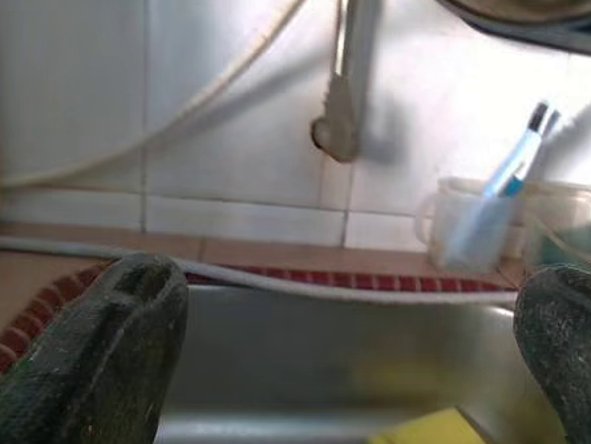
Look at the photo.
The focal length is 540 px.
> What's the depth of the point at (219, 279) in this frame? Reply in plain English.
Judging by eye, the point at (219, 279) is 438 mm from the camera.
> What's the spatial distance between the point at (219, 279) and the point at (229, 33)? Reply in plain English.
A straight line from the point at (219, 279) to the point at (229, 33) would be 207 mm long.
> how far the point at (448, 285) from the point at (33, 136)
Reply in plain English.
A straight line from the point at (448, 285) to the point at (33, 136) would be 382 mm long.
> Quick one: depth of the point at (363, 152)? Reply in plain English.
From where the picture was taken, the point at (363, 152) is about 503 mm away.
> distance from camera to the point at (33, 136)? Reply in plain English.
Judging by eye, the point at (33, 136) is 468 mm from the camera.
